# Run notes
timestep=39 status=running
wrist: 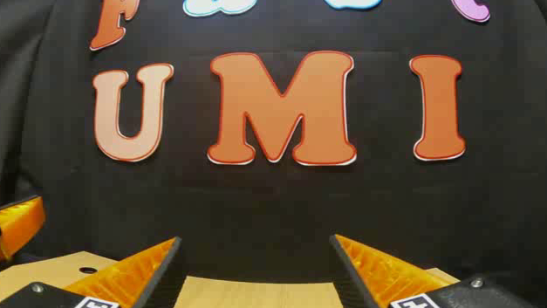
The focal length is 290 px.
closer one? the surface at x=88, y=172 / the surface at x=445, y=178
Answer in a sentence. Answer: The surface at x=445, y=178 is nearer the lens.
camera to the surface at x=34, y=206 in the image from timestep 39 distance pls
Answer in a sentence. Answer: It's 18.0 centimetres away.
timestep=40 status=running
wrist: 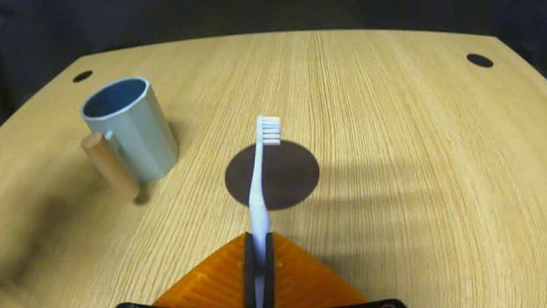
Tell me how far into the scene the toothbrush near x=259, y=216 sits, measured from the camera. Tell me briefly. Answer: Somewhere near 15.3 centimetres.
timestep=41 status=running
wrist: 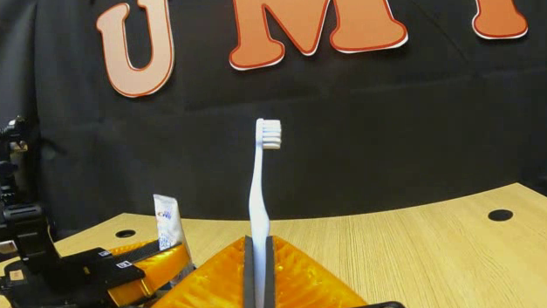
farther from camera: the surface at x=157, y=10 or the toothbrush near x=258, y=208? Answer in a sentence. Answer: That's the surface at x=157, y=10.
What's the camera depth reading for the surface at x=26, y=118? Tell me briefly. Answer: Roughly 56.9 centimetres.
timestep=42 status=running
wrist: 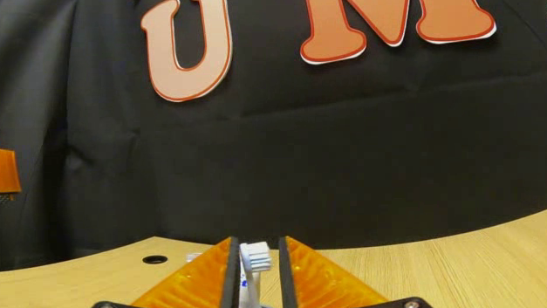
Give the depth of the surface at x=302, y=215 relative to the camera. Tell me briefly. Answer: Depth: 48.3 centimetres.
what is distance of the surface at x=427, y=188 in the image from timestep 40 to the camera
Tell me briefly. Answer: 24.4 centimetres.
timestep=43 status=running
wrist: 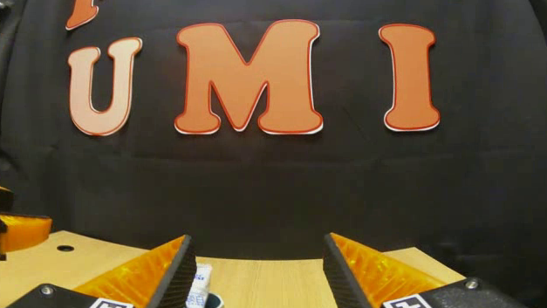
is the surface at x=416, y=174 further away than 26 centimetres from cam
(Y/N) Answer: Y
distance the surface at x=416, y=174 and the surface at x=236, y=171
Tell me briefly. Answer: Straight line: 40.9 centimetres.
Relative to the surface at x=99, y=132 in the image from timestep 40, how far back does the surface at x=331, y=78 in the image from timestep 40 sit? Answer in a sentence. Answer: The surface at x=331, y=78 in the image from timestep 40 is farther by 19.2 centimetres.
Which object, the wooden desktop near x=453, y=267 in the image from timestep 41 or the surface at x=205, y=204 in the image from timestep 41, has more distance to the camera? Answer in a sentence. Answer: The surface at x=205, y=204 in the image from timestep 41 is the farther one.
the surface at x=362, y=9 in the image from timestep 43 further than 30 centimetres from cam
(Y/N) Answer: Y
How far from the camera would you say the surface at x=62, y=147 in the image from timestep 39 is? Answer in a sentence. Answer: The camera is 65.5 centimetres from the surface at x=62, y=147 in the image from timestep 39.
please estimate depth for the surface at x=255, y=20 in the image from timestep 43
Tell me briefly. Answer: Roughly 56.5 centimetres from the viewpoint.
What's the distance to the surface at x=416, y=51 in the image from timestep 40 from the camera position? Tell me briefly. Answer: Around 42.5 centimetres.
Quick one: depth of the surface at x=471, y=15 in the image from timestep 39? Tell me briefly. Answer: Somewhere near 54.2 centimetres.
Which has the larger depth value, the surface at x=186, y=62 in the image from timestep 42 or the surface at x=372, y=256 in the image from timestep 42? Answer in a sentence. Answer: The surface at x=186, y=62 in the image from timestep 42 is further.
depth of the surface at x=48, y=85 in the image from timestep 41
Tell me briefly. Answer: Estimated at 61.1 centimetres.
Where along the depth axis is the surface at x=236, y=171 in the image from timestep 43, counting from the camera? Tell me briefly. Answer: Somewhere near 61.1 centimetres.
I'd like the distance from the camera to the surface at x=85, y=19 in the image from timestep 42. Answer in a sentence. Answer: It's 58.0 centimetres away.
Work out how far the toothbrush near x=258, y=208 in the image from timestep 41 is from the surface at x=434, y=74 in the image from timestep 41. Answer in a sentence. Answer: I get 43.8 centimetres.
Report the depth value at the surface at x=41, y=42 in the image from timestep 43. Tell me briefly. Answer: Close to 60.3 centimetres.
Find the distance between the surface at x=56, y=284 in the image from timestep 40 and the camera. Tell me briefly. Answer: About 19.1 centimetres.
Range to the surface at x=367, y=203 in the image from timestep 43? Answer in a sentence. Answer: Its depth is about 60.0 centimetres.
